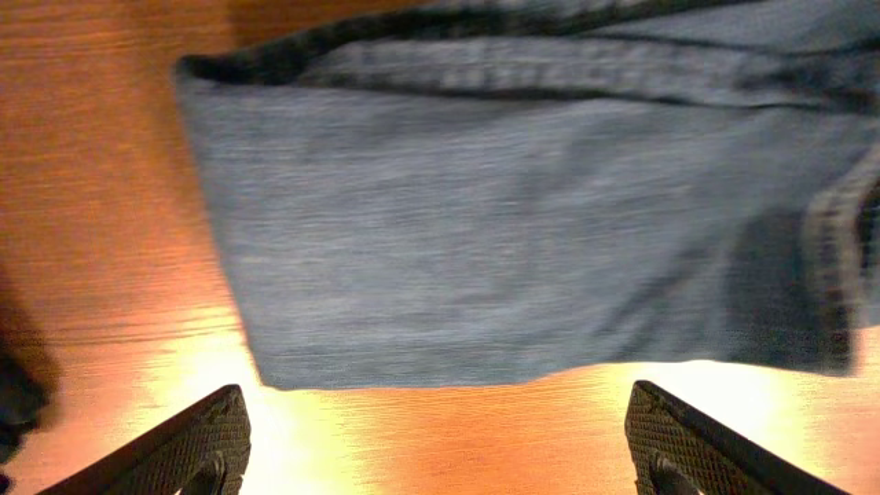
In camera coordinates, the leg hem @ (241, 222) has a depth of 8.4 inches.
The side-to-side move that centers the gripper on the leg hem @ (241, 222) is 3.7 inches to the left.
